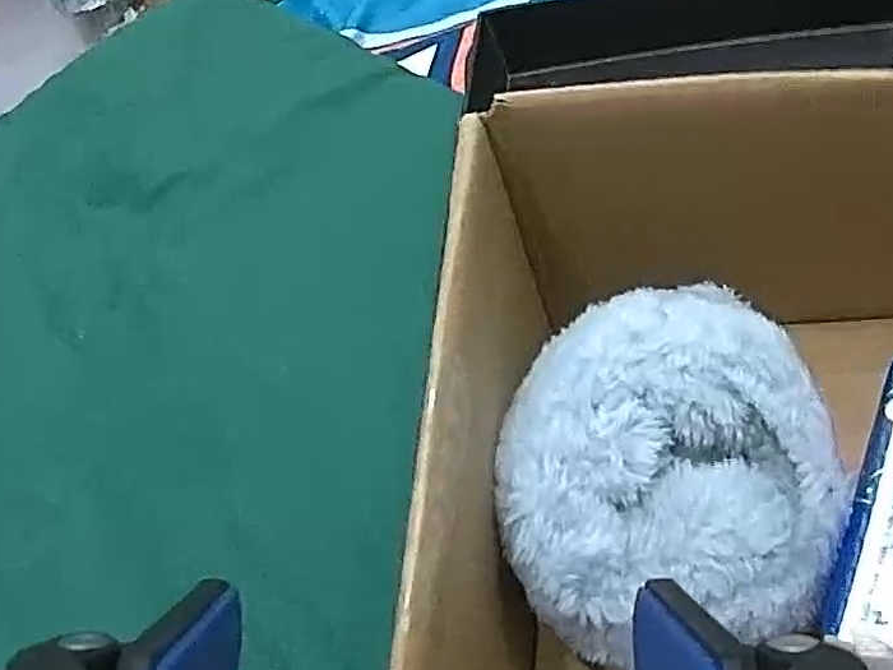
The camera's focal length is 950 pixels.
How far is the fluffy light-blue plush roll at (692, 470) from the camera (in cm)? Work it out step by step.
Actual size ≈ 7.4 cm
Opposite edges: (514, 570), (820, 399)
Apparent size = sqrt((820 - 514)^2 + (570 - 399)^2) = 351 px
Depth = focal length * actual size / apparent size = 950 * 7.4 / 351 = 20.0 cm
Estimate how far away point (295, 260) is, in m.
0.372
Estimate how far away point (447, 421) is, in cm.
18.8
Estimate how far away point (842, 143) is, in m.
0.216
